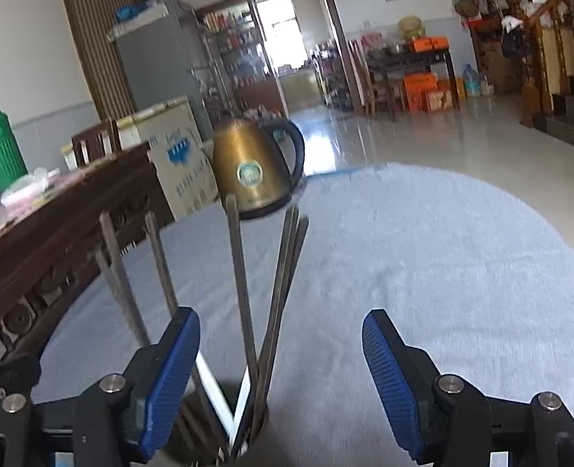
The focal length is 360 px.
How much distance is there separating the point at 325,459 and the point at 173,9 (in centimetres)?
326.8

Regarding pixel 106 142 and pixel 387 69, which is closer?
pixel 106 142

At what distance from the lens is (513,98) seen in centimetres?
357.1

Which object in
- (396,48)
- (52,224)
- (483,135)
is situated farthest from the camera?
(396,48)

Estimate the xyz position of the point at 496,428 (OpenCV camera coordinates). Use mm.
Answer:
(52, 48, 66)

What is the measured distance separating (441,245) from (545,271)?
16.3 centimetres

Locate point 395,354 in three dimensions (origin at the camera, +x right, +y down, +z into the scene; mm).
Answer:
(31, 35, 95)

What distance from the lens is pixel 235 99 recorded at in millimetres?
4415

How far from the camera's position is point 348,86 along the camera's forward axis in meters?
4.453

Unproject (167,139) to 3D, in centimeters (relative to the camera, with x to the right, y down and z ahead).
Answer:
(-75.2, -58.8, 208.3)

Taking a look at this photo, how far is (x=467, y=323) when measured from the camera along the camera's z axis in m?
0.343

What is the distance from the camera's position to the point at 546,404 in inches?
2.55

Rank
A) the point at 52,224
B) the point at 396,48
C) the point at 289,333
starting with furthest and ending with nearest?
the point at 396,48 → the point at 52,224 → the point at 289,333

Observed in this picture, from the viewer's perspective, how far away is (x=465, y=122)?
10.259 ft

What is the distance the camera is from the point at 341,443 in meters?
0.267

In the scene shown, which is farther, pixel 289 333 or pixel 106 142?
pixel 106 142

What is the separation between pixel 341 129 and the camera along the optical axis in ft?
13.049

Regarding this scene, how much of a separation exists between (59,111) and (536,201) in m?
2.912

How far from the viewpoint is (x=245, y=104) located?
4.457 metres

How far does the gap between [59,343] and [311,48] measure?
482.6cm

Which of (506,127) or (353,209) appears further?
(506,127)

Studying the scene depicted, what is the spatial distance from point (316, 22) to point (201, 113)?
254.2 cm

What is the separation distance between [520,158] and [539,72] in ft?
3.325
